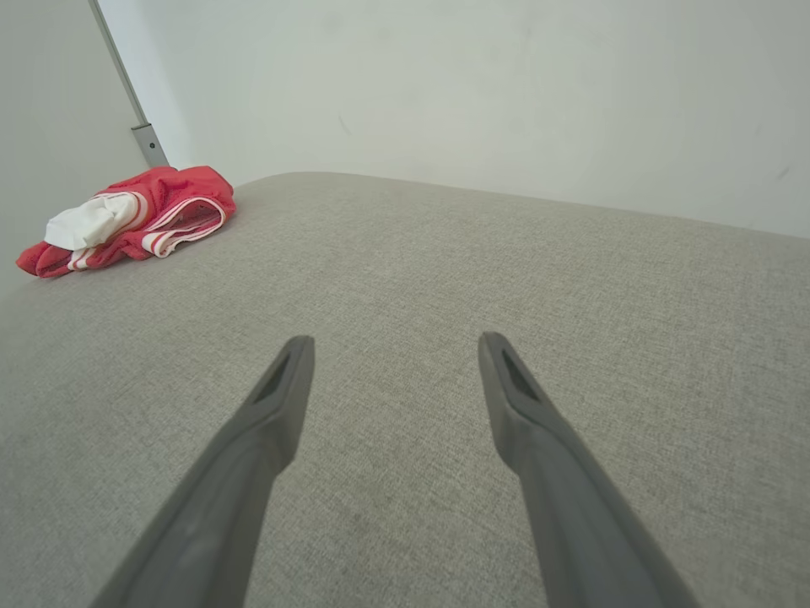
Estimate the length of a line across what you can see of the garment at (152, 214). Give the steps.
Physical size ≈ 22.1 cm
Edges: (20, 267), (229, 184)
Apparent size = √((229 − 20)² + (267 − 184)²) = 225 px
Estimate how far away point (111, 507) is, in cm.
17.3
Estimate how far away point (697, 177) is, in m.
0.429
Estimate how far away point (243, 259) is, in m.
0.319
